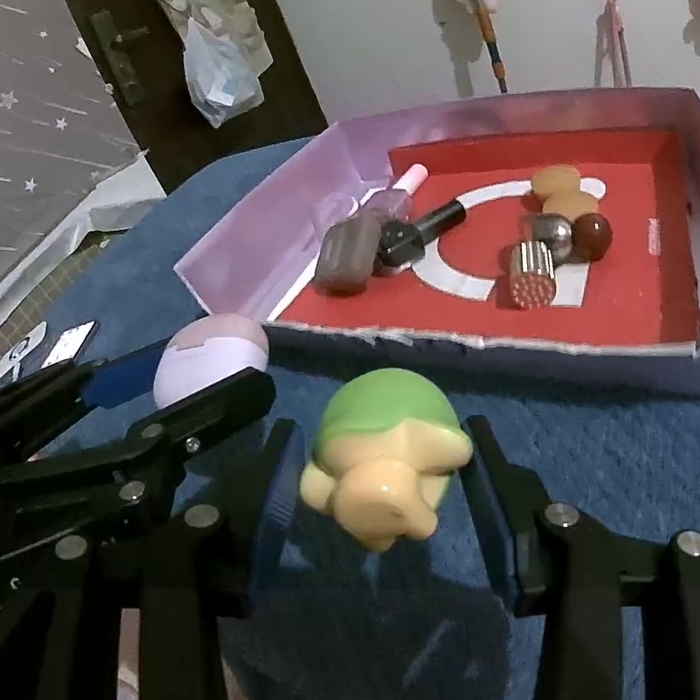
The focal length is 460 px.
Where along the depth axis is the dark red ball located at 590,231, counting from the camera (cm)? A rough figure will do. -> 24 cm from the camera.
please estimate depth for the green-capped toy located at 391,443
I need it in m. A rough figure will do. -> The camera is 0.10 m from the green-capped toy located at 391,443.
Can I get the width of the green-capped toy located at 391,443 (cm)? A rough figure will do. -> That'd be about 3 cm.
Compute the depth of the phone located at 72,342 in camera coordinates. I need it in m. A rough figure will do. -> About 0.41 m from the camera.
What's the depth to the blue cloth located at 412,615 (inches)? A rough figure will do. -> 6 in.
